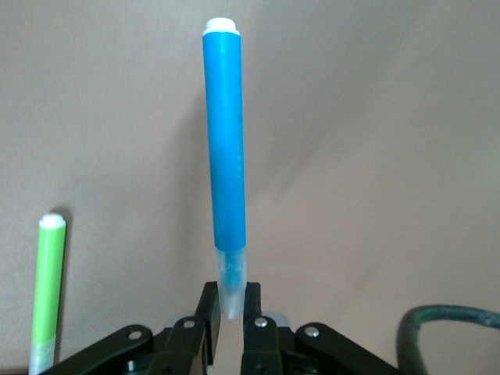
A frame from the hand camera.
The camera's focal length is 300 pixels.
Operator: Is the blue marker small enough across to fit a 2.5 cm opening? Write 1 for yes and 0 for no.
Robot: 1
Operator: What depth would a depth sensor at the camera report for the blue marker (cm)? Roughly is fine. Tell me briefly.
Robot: In this image, the depth of the blue marker is roughly 11 cm.
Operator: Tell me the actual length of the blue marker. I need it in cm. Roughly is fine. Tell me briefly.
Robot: The longest side of the blue marker is approximately 13 cm.
